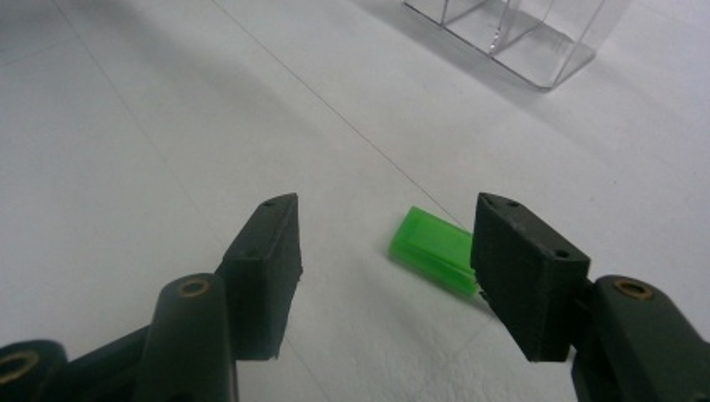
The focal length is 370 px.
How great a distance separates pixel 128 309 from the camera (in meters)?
0.153

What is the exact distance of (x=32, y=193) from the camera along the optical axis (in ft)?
0.602

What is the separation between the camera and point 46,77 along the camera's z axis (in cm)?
22.8

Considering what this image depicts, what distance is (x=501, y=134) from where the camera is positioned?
199mm

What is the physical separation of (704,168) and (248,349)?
0.236 metres

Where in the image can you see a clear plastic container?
[519, 42]

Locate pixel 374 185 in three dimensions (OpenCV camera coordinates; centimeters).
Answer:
(1.0, -0.8, 18.4)

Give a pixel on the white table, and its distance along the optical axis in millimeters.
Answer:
[168, 126], 206 millimeters

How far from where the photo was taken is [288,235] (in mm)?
89

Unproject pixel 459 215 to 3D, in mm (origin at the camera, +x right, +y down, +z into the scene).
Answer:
(50, 7, 174)

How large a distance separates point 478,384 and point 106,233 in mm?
176

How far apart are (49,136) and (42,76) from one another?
0.056 metres

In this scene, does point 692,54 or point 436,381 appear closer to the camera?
point 436,381

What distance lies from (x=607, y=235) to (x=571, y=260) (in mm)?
127

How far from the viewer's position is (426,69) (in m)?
0.227

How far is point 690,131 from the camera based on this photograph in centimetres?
19.9

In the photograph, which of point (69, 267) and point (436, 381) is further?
point (69, 267)

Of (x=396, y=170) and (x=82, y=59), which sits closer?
(x=396, y=170)

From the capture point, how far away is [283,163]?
0.629ft
